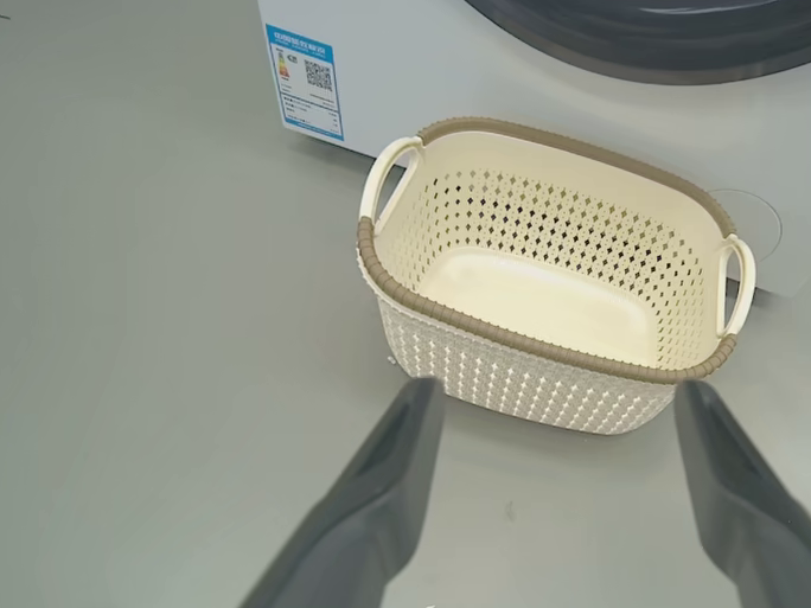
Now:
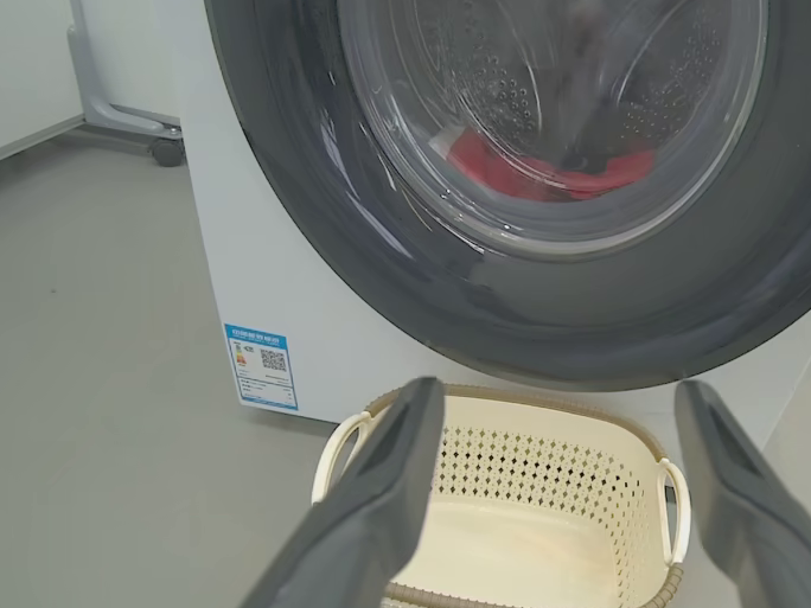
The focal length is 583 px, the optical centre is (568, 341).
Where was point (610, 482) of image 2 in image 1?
[665, 259]
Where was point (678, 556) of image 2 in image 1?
[733, 329]
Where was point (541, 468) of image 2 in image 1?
[595, 234]
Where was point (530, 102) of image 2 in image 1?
out of view
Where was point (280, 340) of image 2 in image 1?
[326, 51]
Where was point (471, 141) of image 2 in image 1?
out of view
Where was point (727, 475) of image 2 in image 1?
on the gripper
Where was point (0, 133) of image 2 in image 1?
out of view
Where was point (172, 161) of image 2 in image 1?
out of view
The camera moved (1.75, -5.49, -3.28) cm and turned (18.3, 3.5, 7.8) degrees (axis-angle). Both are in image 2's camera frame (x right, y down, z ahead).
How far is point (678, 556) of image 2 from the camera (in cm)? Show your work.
Match in image 1: (733, 329)
Lens distortion: small
Corrected for the turn = (733, 329) rotated by (-18.3, -3.5, -7.8) degrees = (710, 498)
Shift in y = 498 - 556 = -58 px
Pixels from centre = 498 - 341 = 157 px
Depth = (focal length * move down - pixels from centre * move ahead) / shift = (583 * (-5.49) - 157 * (-3.28)) / (-58) = (-3200.67 - (-514.96)) / (-58) = -2685.71 / (-58) = 46.3 cm
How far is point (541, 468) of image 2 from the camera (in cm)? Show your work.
Match in image 1: (595, 234)
Lens distortion: small
Corrected for the turn = (595, 234) rotated by (-18.3, -3.5, -7.8) degrees = (557, 421)
Shift in y = 421 - 468 = -47 px
Pixels from centre = 421 - 341 = 80 px
Depth = (focal length * move down - pixels from centre * move ahead) / shift = (583 * (-5.49) - 80 * (-3.28)) / (-47) = (-3200.67 - (-262.4)) / (-47) = -2938.27 / (-47) = 62.5 cm
